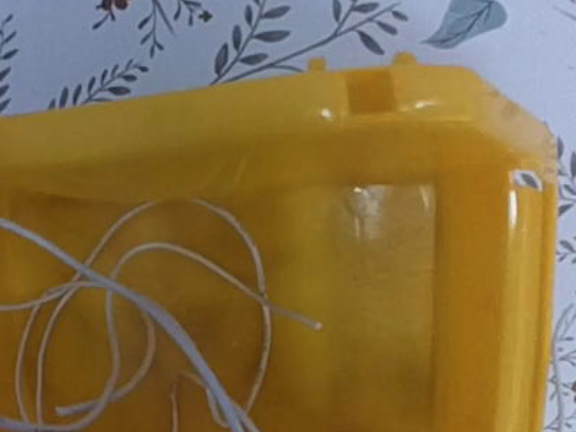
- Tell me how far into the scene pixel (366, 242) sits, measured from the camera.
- 5.8 inches.
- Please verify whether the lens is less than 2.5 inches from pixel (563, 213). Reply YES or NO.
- NO.
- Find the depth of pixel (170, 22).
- 5.9 inches.
